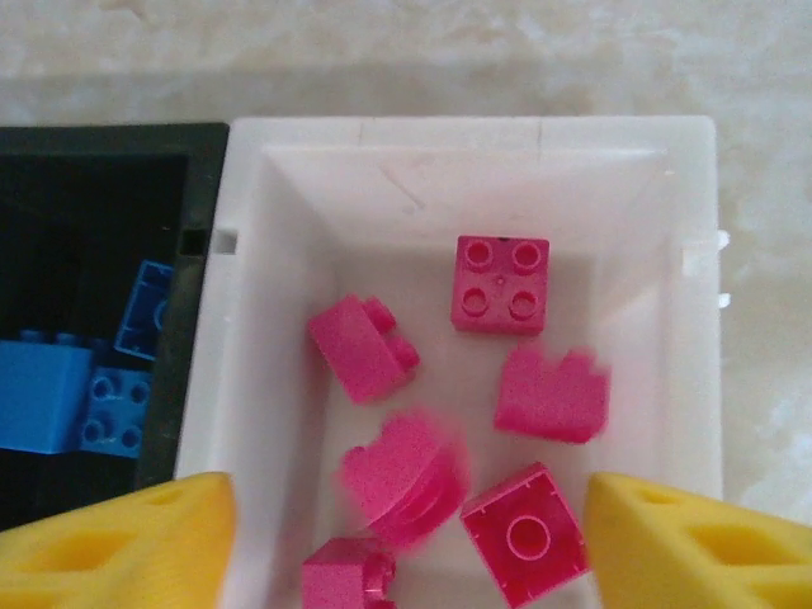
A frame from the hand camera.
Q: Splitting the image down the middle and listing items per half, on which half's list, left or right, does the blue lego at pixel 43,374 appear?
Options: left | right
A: left
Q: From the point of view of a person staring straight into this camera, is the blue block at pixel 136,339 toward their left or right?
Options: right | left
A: right
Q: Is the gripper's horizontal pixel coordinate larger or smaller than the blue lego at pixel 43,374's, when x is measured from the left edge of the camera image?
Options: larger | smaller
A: larger
